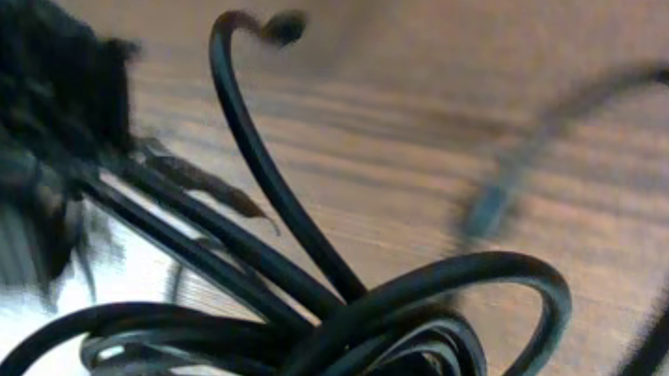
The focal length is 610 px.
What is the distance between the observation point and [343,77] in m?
0.25

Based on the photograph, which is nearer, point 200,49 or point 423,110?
point 423,110

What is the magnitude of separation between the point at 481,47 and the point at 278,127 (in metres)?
0.09

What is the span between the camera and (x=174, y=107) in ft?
0.96

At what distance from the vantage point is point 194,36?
280 mm

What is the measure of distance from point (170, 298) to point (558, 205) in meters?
0.19

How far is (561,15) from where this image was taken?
215 millimetres

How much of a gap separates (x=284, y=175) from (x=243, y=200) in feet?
0.08

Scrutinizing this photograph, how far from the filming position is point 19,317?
380 mm

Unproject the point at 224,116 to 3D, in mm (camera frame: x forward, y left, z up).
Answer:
(281, 52, 33)

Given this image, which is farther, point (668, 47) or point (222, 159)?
point (222, 159)

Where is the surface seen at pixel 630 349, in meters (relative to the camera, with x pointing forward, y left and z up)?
(0.222, -0.102, -0.057)

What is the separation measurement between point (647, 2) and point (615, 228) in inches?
2.86

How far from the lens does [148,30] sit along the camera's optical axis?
0.29 metres

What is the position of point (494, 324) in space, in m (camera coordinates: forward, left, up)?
(0.241, -0.061, -0.053)

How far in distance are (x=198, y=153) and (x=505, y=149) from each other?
14.1 cm

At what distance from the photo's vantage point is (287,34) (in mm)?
260

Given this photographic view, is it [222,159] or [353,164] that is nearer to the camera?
[353,164]

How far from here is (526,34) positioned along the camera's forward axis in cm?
22.1

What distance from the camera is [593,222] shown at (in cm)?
22.1

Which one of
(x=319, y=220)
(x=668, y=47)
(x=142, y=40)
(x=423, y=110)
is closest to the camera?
(x=668, y=47)

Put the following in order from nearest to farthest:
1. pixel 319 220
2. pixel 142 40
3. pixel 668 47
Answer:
1. pixel 668 47
2. pixel 319 220
3. pixel 142 40

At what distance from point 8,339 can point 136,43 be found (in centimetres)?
23.8
